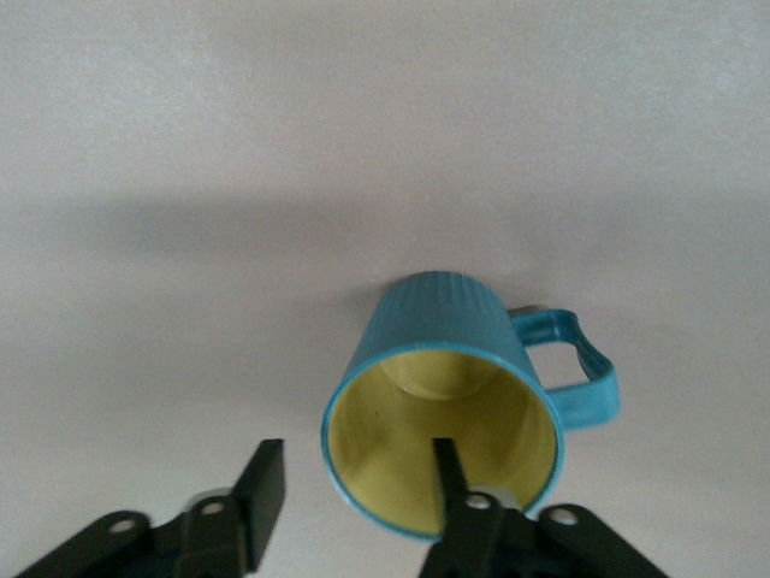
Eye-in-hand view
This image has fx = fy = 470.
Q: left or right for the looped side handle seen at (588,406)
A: Right
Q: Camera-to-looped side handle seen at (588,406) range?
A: 16 centimetres
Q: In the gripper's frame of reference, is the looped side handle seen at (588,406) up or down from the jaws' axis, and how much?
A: Up: 2 centimetres
